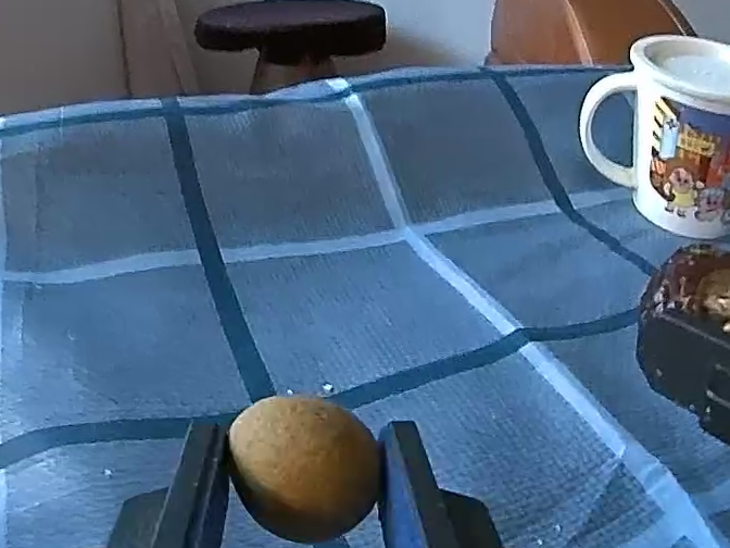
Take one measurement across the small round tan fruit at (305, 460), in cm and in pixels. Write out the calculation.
True size ~ 2.5 cm
Endpoints: (305, 396), (305, 544)
Size in the image = 544 - 396 = 148 px
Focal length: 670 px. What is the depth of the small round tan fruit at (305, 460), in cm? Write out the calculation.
Depth = focal length * true size / size in the image = 670 * 2.5 / 148 = 11.3 cm
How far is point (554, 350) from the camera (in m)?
0.248
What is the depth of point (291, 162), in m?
0.355
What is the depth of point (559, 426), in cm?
21.2
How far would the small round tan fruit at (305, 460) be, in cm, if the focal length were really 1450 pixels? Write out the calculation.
Depth = focal length * true size / size in the image = 1450 * 2.5 / 148 = 24.5 cm
